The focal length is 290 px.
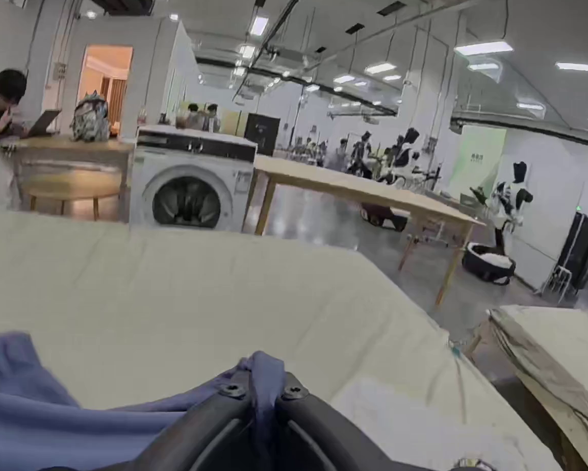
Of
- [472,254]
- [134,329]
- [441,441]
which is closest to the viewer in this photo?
[441,441]

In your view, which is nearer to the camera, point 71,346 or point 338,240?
point 71,346

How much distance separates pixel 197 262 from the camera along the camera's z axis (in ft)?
2.254

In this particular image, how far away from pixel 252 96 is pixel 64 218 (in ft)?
26.063

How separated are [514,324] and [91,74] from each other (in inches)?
312.01

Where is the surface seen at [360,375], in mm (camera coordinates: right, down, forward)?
(118, 238, 454)

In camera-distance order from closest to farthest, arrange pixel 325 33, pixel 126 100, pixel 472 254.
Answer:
1. pixel 472 254
2. pixel 126 100
3. pixel 325 33

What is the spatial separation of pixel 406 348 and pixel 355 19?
30.826 feet

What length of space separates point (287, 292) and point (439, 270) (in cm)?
304.7

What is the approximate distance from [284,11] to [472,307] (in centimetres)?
629.3

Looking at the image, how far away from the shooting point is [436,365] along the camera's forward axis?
52.9 cm

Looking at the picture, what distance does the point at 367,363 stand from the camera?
1.611 feet

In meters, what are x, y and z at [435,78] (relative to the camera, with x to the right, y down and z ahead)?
(3.323, -3.586, 5.596)

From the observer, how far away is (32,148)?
1.058 m

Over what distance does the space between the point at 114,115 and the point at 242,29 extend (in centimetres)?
434.3

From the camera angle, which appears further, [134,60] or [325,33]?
[325,33]

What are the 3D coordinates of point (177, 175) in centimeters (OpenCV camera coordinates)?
(-55.0, -29.1, 129.3)

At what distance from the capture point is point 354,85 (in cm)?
779.7

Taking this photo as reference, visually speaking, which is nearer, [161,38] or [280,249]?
[280,249]

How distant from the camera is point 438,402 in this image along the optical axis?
1.372ft

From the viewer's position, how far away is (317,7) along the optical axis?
6711 millimetres

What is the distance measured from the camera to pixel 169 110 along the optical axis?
5940mm

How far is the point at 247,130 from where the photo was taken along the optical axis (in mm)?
7598
